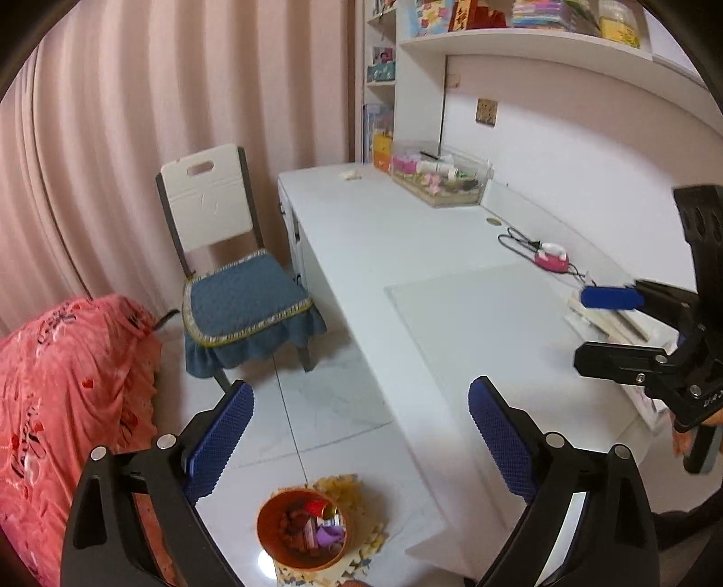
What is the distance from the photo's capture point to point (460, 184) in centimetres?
74.0

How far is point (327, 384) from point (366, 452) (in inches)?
13.15

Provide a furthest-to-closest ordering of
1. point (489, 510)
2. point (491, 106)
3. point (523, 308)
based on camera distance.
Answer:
point (491, 106)
point (523, 308)
point (489, 510)

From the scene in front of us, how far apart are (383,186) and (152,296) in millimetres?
1328

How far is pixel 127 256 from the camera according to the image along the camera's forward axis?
1.014m

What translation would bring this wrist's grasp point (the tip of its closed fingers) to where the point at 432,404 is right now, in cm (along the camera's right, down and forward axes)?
(9.0, 8.0, 19.0)

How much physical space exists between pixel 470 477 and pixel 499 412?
0.776 ft

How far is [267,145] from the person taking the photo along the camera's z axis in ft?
3.333

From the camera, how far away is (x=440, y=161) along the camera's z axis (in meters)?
0.821

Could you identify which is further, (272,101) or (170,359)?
(170,359)

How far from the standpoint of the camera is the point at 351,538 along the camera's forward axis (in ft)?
1.684

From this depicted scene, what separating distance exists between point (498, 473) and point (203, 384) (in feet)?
4.032

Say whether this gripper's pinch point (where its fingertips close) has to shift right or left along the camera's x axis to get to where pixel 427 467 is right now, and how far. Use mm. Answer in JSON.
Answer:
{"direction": "right", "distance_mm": 75}

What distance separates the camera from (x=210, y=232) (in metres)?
0.959

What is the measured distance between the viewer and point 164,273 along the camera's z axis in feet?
3.893

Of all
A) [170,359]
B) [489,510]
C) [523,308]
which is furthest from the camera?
[170,359]

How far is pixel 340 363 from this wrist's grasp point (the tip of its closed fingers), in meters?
1.103

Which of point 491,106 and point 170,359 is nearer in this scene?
point 491,106

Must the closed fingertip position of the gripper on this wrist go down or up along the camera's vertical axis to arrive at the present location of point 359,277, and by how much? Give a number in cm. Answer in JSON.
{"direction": "up", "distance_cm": 9.4}

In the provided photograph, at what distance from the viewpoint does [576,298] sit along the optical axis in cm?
43.4

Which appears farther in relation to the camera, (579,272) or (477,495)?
(579,272)

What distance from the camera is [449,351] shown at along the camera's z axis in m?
0.380

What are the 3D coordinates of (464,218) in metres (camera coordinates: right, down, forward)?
(0.296, -0.260, 0.711)

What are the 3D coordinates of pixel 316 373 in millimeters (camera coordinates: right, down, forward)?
(-185, 270, 1174)

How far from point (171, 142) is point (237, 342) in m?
0.898

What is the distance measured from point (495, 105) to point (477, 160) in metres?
0.205

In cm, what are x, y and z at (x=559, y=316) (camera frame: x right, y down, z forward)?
(37.9, 1.1, 42.9)
